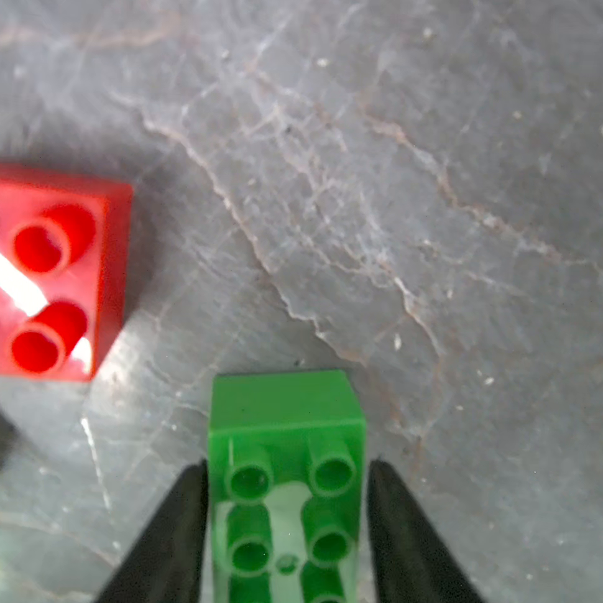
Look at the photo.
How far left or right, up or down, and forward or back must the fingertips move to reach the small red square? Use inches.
left by 1.7 inches, up by 2.4 inches, back by 0.2 inches
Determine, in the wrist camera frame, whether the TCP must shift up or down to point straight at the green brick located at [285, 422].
up
